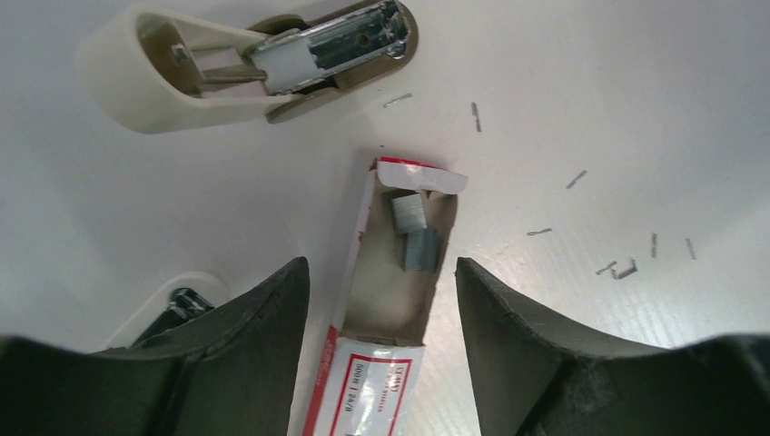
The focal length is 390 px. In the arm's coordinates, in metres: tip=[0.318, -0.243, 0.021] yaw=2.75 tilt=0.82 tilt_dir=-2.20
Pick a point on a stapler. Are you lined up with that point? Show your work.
Stapler: pixel (245, 68)
Where the gripper would land if lowered straight down: (378, 263)
Offset right in the image ≈ -0.046 m
Offset up in the image ≈ 0.067 m
Image right, in the arm's axes = (cos(yaw), sin(yaw)) = (cos(2.75), sin(2.75)) = (-0.924, 0.382)
Image up, in the arm's axes = (-sin(yaw), cos(yaw)) = (-0.382, -0.924)
Move = offset right × image right + offset up × image up = -0.046 × (-0.924, 0.382) + 0.067 × (-0.382, -0.924) = (0.017, -0.079) m
Target = tip + move = (0.318, -0.243) + (0.017, -0.079) = (0.335, -0.322) m
Length of the move = √(0.017² + (-0.079)²) = 0.081 m
Lined up (within 0.02 m)? 0.081 ≥ 0.02, so no
